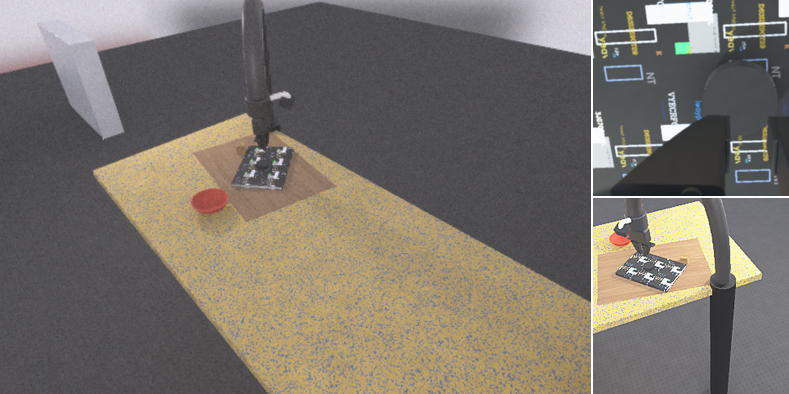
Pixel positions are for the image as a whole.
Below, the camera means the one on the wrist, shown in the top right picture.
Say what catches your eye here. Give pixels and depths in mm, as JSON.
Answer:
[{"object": "book", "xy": [708, 13], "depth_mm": 195}, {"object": "cap", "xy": [741, 95], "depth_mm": 197}]

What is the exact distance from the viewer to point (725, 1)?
19.2 centimetres

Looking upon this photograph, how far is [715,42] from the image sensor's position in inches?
7.89

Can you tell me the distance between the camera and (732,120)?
203mm

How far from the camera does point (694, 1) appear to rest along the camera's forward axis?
194mm

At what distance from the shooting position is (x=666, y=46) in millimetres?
205
